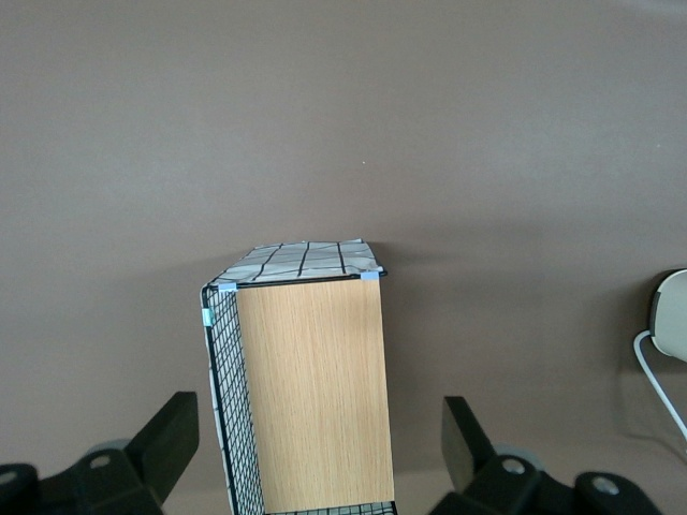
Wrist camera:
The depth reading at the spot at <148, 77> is 21.0 inches.
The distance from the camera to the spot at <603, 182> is 22.5 inches.
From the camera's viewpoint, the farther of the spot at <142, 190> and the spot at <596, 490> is the spot at <142, 190>.
